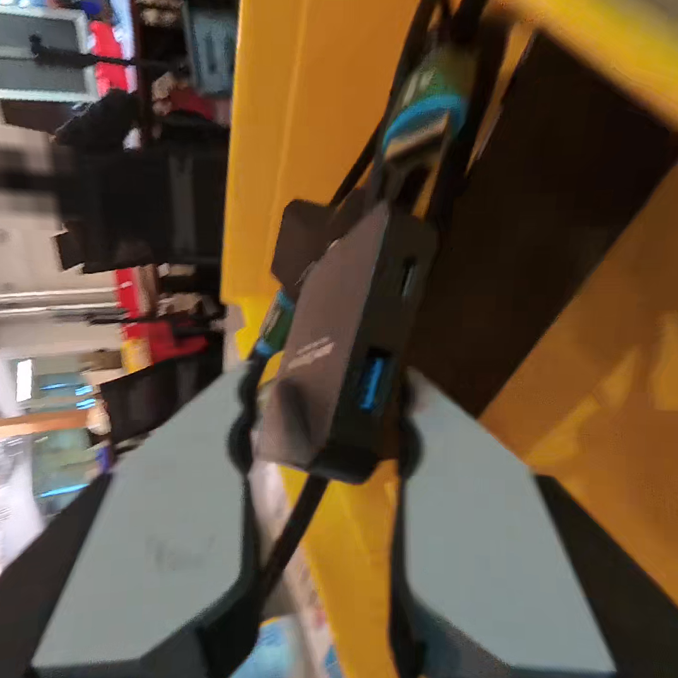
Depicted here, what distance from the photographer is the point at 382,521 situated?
25.5 cm

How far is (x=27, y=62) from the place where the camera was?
64.98 inches

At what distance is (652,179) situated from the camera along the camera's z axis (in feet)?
0.570

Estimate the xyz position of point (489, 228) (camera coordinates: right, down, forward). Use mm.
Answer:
(46, -32, 166)

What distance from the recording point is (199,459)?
0.094m

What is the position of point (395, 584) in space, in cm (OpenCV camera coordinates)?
(0.8, 3.6, 6.9)

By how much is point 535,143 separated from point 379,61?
13.5 centimetres

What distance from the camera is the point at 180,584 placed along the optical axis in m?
0.068

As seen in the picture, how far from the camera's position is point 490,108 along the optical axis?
0.155 metres

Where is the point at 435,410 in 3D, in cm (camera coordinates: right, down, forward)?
(2.1, 1.7, 11.1)

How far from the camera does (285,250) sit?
0.810 ft

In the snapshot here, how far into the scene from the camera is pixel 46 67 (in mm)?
1671

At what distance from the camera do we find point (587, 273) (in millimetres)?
195
